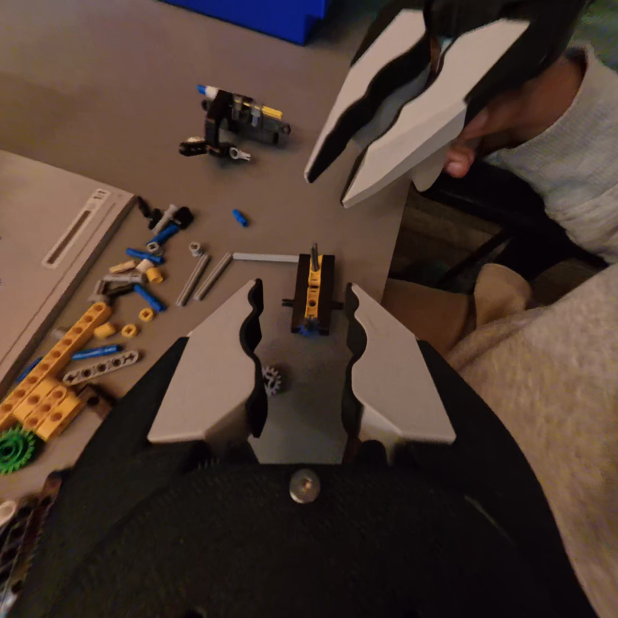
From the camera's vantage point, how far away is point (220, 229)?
0.629 ft

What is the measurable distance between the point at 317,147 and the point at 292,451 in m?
0.171

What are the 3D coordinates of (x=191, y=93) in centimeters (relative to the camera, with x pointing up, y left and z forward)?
(19.3, 10.5, 23.3)

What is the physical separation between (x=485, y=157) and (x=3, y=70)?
0.417 m

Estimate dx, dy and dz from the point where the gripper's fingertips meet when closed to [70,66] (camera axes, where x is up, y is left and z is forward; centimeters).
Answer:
(19.9, 20.9, 7.5)

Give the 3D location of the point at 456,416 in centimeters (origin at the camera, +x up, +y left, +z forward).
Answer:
(-2.8, -3.8, 6.7)

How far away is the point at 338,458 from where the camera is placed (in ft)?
0.495

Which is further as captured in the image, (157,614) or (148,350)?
(148,350)

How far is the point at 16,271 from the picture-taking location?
162 millimetres

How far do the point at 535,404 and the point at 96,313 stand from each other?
0.824ft

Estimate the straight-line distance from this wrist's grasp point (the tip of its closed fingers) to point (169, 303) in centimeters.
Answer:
9.4

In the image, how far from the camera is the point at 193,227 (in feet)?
0.623

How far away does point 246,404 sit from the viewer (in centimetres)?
7.0

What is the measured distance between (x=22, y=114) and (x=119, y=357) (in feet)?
0.735

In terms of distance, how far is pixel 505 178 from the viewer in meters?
0.241

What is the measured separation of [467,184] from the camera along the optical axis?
0.234 m

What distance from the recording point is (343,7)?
0.300m

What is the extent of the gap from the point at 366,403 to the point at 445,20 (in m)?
0.198

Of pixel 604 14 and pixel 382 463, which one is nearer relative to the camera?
pixel 382 463

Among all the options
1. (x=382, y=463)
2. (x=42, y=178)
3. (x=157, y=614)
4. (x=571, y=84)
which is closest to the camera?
(x=157, y=614)

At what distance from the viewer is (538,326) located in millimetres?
160

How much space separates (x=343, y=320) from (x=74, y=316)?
0.171 m

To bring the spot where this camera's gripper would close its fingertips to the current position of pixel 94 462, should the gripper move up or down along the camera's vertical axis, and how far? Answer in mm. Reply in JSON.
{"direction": "down", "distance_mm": 48}

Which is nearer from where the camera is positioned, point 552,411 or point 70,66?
point 552,411

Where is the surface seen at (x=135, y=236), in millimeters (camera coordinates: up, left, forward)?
(51, 123, 183)

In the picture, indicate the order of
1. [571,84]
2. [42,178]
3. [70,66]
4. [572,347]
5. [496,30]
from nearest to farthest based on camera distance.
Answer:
[496,30], [572,347], [571,84], [42,178], [70,66]

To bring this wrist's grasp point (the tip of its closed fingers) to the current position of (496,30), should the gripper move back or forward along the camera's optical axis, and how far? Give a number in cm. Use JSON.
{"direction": "back", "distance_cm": 3.8}
